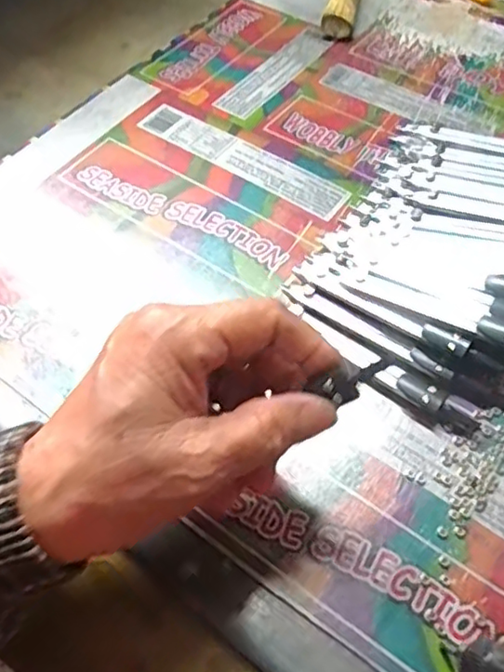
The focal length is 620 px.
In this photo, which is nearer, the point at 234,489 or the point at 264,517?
the point at 234,489

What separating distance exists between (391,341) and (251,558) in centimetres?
12.7

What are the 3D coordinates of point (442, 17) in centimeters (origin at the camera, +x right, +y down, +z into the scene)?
(15.3, -25.7, 49.0)

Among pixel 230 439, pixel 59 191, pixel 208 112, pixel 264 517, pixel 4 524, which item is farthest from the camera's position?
pixel 208 112

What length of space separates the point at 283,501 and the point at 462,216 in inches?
7.38

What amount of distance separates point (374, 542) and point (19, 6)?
50.7cm

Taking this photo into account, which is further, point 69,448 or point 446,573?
point 446,573

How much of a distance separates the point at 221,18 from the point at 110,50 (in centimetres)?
9.7

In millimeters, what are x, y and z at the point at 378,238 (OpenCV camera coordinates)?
(70, -54, 340)

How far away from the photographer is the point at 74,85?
0.440 meters

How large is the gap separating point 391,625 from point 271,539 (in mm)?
56

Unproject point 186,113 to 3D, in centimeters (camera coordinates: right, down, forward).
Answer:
(-4.6, -15.5, 42.3)

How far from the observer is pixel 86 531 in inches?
7.45

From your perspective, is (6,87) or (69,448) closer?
(69,448)

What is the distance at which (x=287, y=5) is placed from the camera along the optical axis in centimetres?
50.5

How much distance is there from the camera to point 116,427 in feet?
0.619

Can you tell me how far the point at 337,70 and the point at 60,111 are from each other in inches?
8.04

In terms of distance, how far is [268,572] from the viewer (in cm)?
25.7

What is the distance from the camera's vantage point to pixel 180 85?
44.3 centimetres

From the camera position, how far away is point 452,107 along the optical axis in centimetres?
42.8

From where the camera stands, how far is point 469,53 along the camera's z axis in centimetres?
46.3

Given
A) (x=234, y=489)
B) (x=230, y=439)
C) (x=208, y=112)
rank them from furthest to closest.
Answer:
(x=208, y=112), (x=234, y=489), (x=230, y=439)

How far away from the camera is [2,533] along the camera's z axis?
183mm
